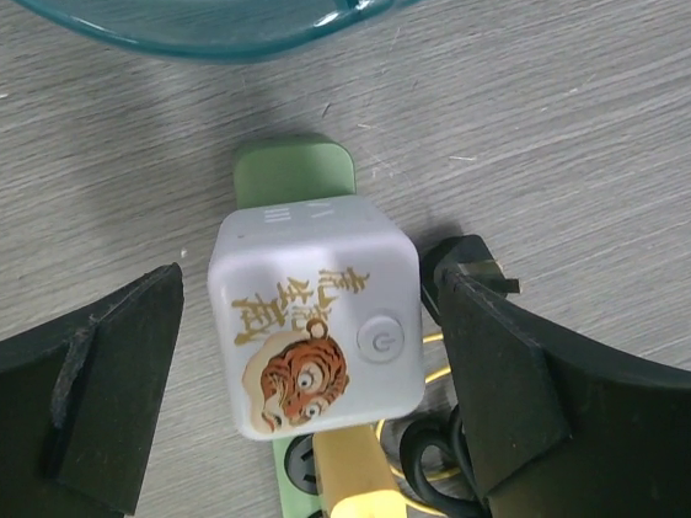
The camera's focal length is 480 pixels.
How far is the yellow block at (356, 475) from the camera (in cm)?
18.3
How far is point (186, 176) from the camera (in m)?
0.199
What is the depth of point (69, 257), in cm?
19.9
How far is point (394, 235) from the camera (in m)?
0.128
